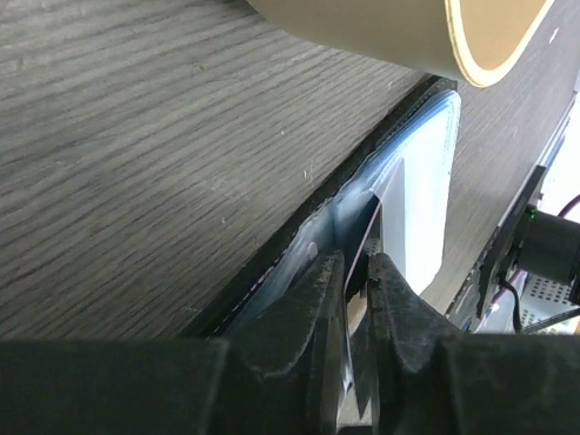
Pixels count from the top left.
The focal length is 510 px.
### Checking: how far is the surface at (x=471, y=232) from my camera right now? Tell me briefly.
Its depth is about 33.0 cm.

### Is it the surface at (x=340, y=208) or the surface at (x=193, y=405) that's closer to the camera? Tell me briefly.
Pretty sure it's the surface at (x=193, y=405).

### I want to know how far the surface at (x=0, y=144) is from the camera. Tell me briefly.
6.7 cm, roughly.

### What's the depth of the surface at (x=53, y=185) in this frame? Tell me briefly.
Roughly 7.4 cm.

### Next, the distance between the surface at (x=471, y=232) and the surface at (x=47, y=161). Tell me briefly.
Just about 30.0 cm.

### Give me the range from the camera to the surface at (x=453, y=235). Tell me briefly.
Roughly 29.1 cm from the viewpoint.

